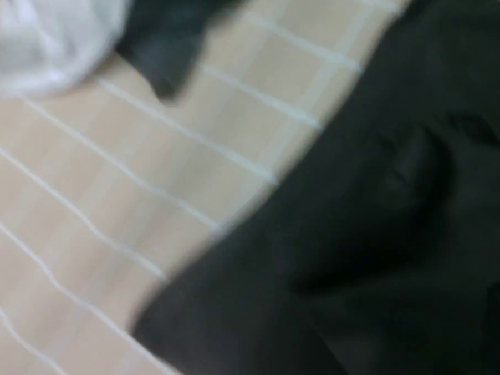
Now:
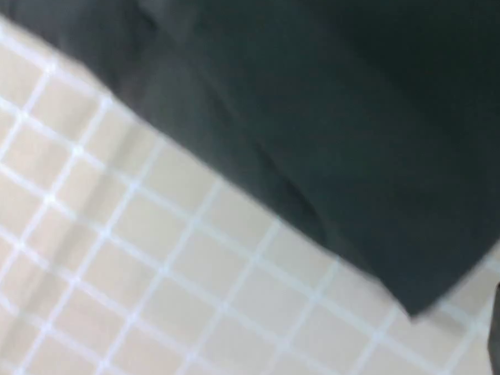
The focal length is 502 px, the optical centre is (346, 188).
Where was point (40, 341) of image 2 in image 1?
out of view
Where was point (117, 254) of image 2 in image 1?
out of view
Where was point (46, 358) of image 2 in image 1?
out of view
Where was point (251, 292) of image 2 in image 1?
out of view
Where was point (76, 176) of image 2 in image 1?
out of view
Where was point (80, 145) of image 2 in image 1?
out of view
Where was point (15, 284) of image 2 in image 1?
out of view
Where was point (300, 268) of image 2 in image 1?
out of view
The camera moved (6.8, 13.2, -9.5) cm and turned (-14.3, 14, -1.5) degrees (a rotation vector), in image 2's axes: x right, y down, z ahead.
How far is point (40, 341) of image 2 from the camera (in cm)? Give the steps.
In image 1: out of view, so can't triangulate
Estimated depth ≈ 34.7 cm
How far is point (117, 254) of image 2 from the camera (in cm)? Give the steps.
In image 1: out of view, so can't triangulate
Estimated depth ≈ 33.9 cm
